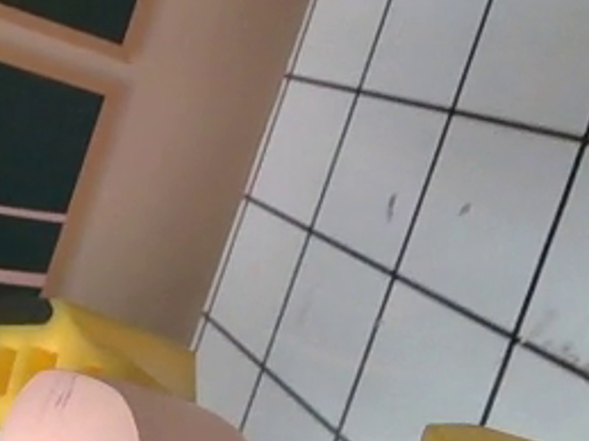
Q1. What is the Euclidean distance between the spot at (x=271, y=210) and the spot at (x=153, y=203)? (in meters)
A1. 0.129 m

Q2. How far off is the spot at (x=583, y=353) from the spot at (x=187, y=46)? (in meters)
A2. 0.435 m

Q3. Depth of the spot at (x=337, y=344) from the viewer? (in meters)
A3. 0.571 m

Q4. Depth-wise, the spot at (x=583, y=353) or the spot at (x=271, y=210): which comes first?
A4. the spot at (x=583, y=353)

Q5. Depth of the spot at (x=187, y=46) from the viewer? (in meters)
A5. 0.743 m

Q6. Which one is closer up, the spot at (x=280, y=383) or the spot at (x=146, y=96)?
A6. the spot at (x=280, y=383)

Q7. Compute the depth of the spot at (x=153, y=203) in camera coordinates. (in meters)
A7. 0.758 m

Q8. How far do you reckon the spot at (x=337, y=344) is from the spot at (x=146, y=96)? (in meters)
A8. 0.285 m

